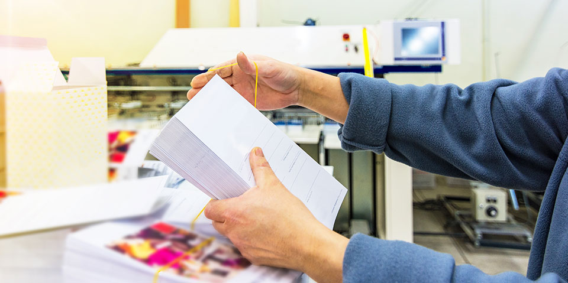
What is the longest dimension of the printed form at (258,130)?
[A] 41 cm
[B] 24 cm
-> [B]
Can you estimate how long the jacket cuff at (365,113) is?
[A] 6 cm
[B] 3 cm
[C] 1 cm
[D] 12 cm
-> [D]
